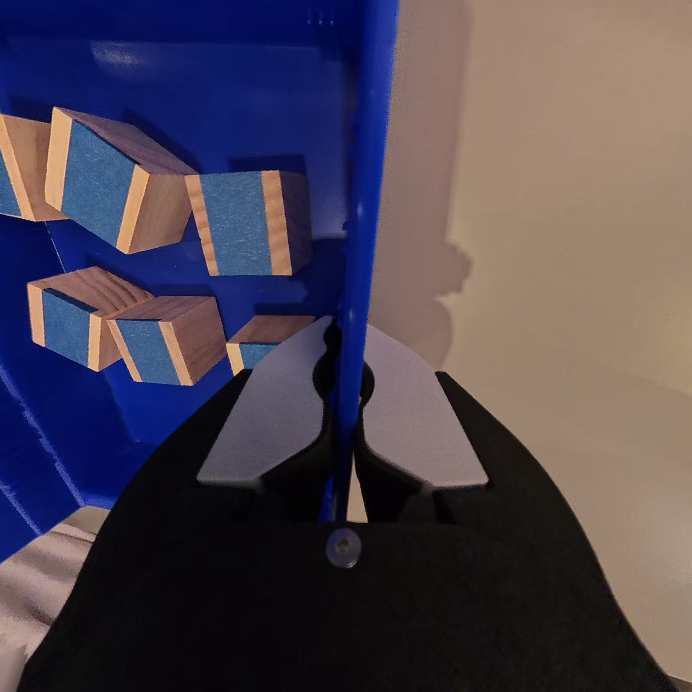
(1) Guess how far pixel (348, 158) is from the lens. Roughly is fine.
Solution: 13 cm, roughly.
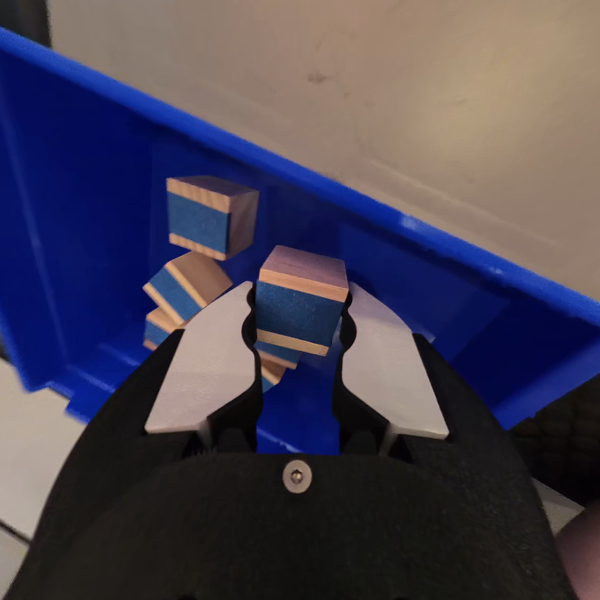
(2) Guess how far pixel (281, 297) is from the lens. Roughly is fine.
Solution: 11 cm, roughly.
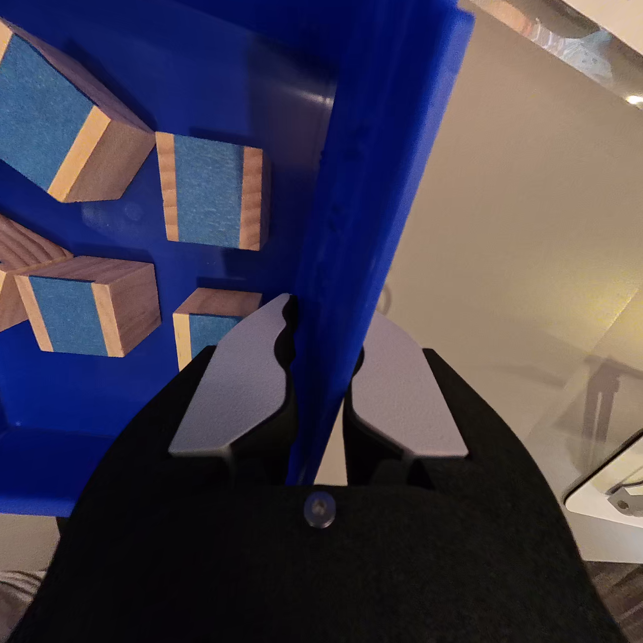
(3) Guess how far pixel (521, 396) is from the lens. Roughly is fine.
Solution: 23 cm, roughly.
